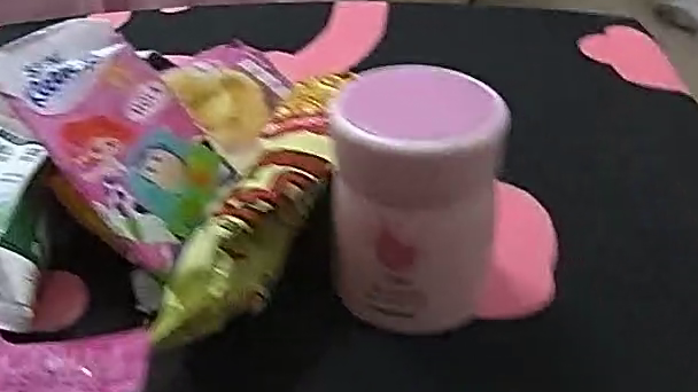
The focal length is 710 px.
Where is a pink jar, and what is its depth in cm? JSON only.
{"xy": [419, 138], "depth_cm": 17.8}
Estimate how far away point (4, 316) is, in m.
0.199
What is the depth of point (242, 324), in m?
0.220
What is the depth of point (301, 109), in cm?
24.7
